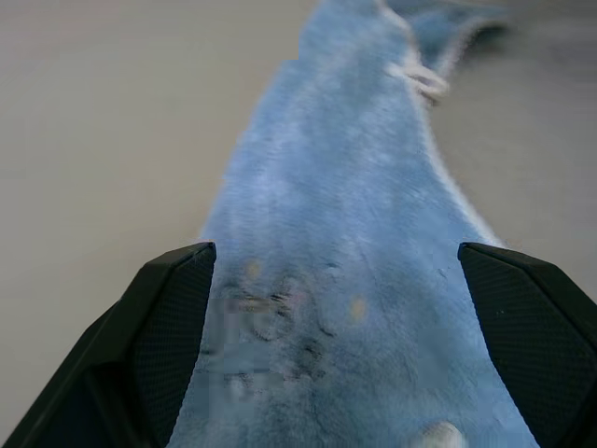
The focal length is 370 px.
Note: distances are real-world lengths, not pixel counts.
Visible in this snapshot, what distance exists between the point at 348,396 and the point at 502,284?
0.07m

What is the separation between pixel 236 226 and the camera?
0.562 feet

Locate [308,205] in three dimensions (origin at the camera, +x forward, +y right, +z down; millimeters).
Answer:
(177, 5, -9)

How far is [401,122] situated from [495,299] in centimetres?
14.0

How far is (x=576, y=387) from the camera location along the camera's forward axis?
6.2cm

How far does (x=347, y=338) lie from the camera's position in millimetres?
142

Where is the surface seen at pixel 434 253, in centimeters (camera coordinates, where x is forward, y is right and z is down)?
(16.4, 6.0, 1.2)

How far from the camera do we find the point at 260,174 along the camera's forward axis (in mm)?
195

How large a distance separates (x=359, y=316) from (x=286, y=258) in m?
0.04

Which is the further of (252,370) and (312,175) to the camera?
(312,175)

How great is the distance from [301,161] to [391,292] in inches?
3.30

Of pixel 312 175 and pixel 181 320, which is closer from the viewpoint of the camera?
pixel 181 320

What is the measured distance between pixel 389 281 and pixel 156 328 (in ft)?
0.36

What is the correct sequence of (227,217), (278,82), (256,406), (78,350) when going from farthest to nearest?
(278,82), (227,217), (256,406), (78,350)

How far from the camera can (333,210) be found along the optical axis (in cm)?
17.6

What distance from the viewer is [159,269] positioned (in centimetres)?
7.7

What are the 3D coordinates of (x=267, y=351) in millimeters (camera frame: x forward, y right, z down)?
(139, -12, 48)

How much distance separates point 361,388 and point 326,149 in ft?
0.40

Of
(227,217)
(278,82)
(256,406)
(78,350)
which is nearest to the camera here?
(78,350)

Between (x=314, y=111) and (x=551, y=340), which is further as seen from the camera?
(x=314, y=111)

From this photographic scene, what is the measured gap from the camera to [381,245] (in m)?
0.17

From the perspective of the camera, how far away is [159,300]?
69 millimetres

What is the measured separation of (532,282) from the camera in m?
0.07
